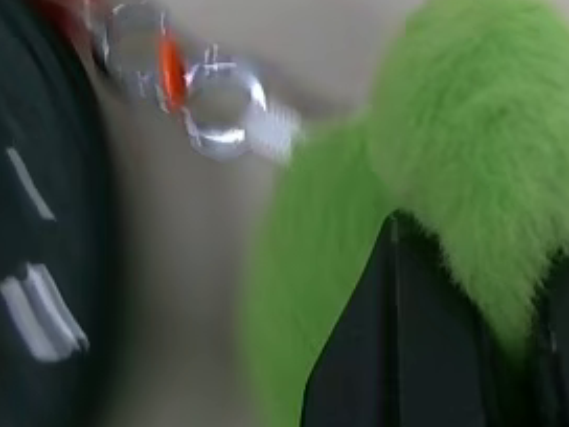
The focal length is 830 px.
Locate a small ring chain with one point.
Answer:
(187,86)

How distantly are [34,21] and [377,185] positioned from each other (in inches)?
3.36

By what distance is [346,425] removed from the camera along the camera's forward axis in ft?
0.214

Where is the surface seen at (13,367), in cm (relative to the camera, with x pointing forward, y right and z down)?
(13.5, -4.1, 2.3)

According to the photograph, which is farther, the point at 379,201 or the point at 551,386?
the point at 379,201

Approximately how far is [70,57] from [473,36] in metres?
0.088

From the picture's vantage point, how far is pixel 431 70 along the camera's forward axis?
0.083m

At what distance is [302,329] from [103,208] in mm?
51

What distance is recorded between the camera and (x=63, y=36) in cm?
15.1

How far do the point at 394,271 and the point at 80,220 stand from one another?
0.078 metres

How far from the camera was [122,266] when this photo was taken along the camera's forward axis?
0.140 m

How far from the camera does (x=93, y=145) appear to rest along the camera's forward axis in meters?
0.143

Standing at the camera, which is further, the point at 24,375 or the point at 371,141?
the point at 24,375

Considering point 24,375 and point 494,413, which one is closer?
point 494,413

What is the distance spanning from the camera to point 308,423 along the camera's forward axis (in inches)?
2.63

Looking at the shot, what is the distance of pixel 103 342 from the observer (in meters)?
0.136

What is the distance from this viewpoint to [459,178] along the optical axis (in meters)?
0.075

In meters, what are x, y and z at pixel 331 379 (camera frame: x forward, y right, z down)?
(0.068, 0.004, 0.013)
